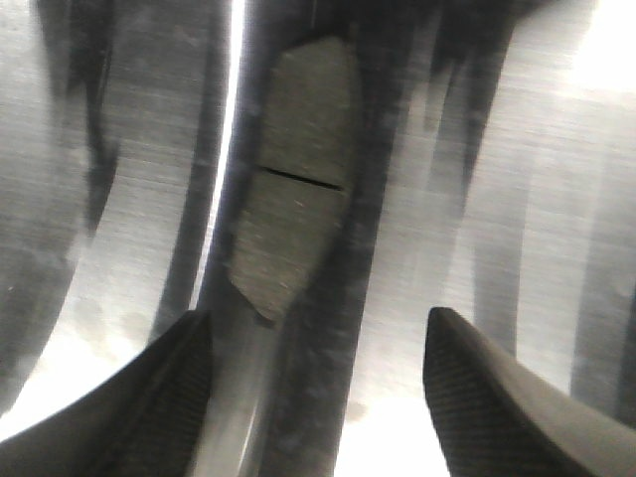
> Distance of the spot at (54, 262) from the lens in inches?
8.1in
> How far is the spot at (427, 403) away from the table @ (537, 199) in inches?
3.6in
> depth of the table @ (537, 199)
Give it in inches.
6.9in
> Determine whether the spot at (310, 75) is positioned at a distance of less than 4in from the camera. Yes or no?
No
